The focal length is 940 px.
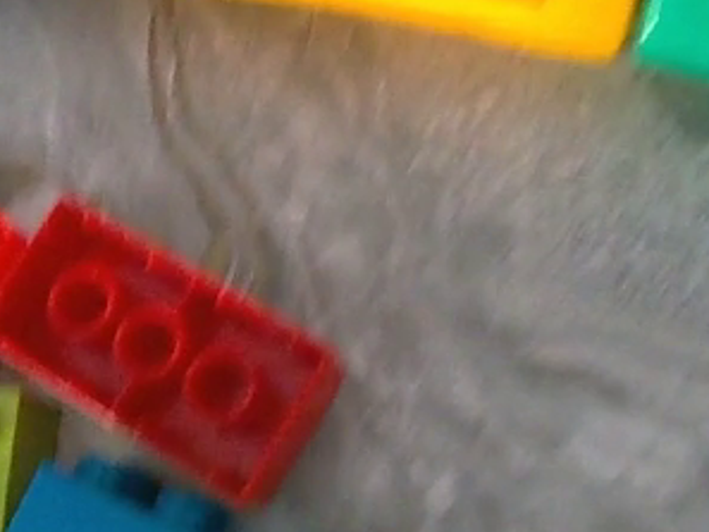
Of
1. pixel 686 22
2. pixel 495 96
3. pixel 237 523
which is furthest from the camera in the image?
pixel 495 96

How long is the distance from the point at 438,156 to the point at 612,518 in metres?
0.081

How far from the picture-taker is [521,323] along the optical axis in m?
0.188

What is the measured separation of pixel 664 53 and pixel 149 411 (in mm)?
114

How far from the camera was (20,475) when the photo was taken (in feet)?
0.578

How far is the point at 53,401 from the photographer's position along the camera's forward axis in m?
0.194

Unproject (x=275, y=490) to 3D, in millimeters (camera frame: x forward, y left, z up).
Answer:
(179, 15, -43)

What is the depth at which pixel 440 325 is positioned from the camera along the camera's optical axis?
0.190 metres

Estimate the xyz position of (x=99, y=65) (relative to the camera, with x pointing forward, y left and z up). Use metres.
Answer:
(0.217, 0.060, 0.047)

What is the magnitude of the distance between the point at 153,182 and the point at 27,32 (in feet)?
0.175

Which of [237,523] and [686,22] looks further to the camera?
[237,523]

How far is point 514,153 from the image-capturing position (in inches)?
7.82

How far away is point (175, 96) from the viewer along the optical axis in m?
0.212

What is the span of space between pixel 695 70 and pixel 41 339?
0.132m

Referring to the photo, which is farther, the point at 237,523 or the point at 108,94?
the point at 108,94

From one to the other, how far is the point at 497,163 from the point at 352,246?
3.6 cm

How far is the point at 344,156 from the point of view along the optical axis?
7.99 inches

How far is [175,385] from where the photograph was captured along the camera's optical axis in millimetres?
173

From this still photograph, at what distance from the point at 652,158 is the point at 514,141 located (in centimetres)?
2.9

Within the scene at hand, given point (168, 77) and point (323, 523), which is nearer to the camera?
point (323, 523)

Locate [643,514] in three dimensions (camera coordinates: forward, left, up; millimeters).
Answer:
(175, -54, -46)

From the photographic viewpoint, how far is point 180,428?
17.2 cm

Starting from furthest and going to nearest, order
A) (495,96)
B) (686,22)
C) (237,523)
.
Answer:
(495,96)
(237,523)
(686,22)
